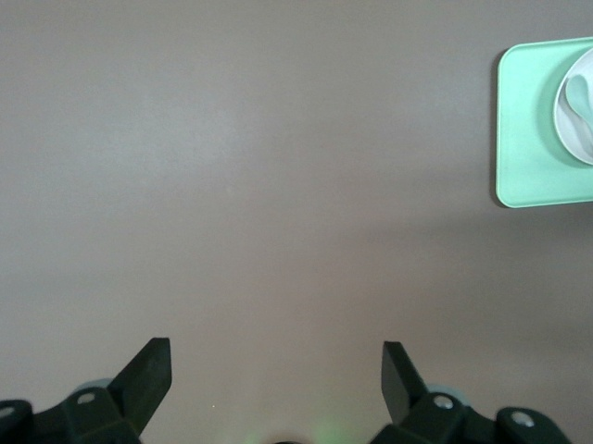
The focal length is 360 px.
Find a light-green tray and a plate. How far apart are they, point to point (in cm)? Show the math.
Light-green tray: pixel (538, 173), depth: about 61.7 cm
Plate: pixel (575, 136), depth: about 59.7 cm
Offset across the image: about 7.6 cm
Depth offset = 61.7 - 59.7 = 2.0 cm
Total distance = sqrt(offset across the image^2 + depth offset^2) = sqrt(7.6^2 + 2.0^2) = 7.9 cm
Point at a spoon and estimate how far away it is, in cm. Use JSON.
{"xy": [577, 85], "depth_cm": 57.5}
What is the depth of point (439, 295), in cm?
66.4
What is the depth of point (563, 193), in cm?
62.4
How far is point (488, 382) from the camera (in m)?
0.698
